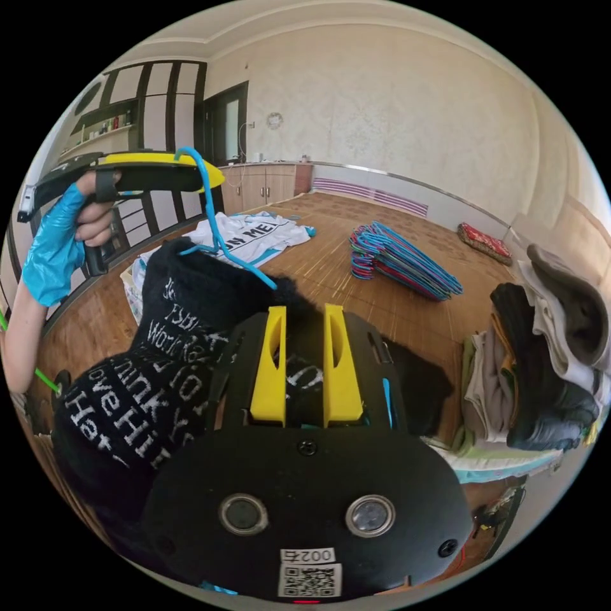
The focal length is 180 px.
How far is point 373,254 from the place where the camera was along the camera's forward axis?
50.0 cm

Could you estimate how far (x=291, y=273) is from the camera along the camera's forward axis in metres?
0.57

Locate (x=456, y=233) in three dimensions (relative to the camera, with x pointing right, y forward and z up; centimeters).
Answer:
(167.4, 148.5, 84.5)

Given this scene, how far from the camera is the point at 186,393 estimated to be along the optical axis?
0.21m

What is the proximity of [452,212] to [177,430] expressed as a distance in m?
2.54

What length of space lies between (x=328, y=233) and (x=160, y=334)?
0.83 meters

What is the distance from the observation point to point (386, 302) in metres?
0.51

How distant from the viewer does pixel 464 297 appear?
0.59 m

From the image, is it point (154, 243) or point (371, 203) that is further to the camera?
point (154, 243)

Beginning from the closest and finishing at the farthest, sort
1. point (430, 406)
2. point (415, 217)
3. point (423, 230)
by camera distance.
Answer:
point (430, 406), point (423, 230), point (415, 217)

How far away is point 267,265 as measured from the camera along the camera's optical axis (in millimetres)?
595

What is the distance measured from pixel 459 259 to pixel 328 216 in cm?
97.1

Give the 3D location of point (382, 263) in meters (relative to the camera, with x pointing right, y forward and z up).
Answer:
(0.263, 0.580, 0.158)

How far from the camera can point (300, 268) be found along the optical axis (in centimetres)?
59.5

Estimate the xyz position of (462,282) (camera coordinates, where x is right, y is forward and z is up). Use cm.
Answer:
(76.1, 67.4, 12.5)

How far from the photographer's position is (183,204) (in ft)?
8.00

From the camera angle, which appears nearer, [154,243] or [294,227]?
[294,227]

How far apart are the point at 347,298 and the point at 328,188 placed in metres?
2.04

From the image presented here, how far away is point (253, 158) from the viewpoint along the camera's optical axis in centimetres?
201.4

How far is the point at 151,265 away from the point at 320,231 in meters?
0.79

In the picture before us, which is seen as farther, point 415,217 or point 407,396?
point 415,217

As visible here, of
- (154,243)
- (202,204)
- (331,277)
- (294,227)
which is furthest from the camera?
(202,204)

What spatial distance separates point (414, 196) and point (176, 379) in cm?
237.9
